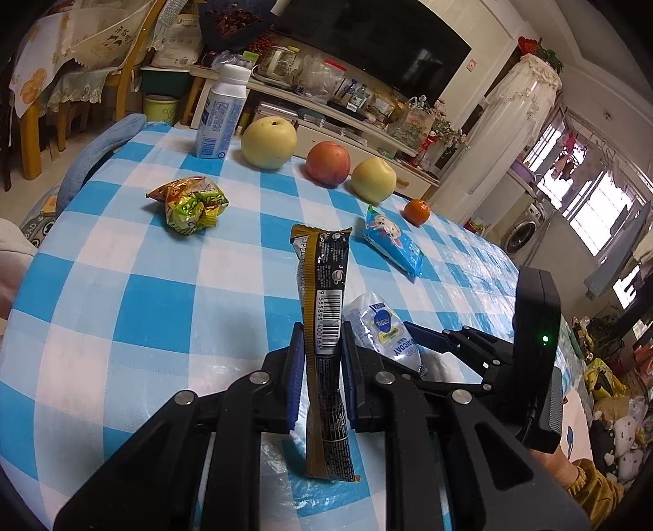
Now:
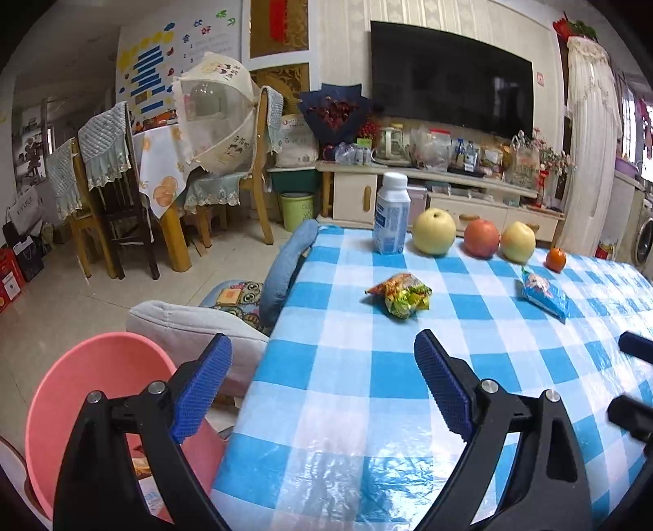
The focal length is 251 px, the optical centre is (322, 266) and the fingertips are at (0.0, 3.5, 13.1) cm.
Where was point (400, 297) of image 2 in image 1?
[180, 204]
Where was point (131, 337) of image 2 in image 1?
out of view
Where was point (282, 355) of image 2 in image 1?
[37, 273]
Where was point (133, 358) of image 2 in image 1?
out of view
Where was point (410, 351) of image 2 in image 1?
[178, 279]
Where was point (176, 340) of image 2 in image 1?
out of view
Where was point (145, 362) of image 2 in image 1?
out of view
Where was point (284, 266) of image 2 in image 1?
[81, 163]
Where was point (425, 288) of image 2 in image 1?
[219, 197]
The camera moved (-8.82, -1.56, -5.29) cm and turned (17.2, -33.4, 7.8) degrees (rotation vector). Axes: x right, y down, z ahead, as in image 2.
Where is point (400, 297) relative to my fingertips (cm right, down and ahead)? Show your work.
In image 1: (180, 204)
Lens distortion: too large to triangulate
Estimated depth ≈ 27.5 cm
Right of the camera ≈ 8.9 cm
Down from the camera ≈ 3.5 cm
Offset = (right, down, depth) - fingertips = (8.9, 3.5, 27.5) - (0.0, 3.5, 13.1) = (8.9, 0.0, 14.4) cm
Would the fingertips close on that exact spot? no
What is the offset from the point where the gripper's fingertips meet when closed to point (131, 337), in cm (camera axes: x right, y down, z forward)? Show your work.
In image 1: out of view, so can't triangulate
Estimated depth ≈ 17.9 cm
Right of the camera ≈ -18.1 cm
Down from the camera ≈ 6.7 cm
Offset = (right, down, depth) - fingertips = (-18.1, 6.7, 17.9) - (0.0, 3.5, 13.1) = (-18.1, 3.2, 4.8) cm
Would the fingertips close on that exact spot? no
